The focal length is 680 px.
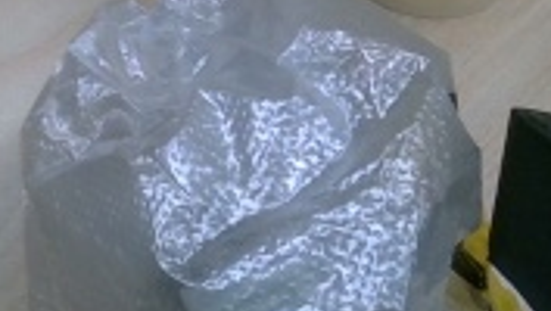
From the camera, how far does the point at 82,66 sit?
0.099m

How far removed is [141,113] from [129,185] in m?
0.013

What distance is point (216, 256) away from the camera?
0.259ft

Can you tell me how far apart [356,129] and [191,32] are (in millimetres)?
33

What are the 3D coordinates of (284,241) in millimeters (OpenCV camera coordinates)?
(1, 10, 79)

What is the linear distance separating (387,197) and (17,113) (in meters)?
0.095

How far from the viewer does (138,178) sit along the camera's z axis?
83mm

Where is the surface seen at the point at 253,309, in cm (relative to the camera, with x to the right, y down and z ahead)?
(-0.3, 1.7, 7.7)

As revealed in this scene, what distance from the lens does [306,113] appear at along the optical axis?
8.7 cm

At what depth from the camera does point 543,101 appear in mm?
164

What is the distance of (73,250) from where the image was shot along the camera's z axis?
8.9 cm

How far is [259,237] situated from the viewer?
0.080 meters

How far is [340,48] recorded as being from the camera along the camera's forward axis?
91mm
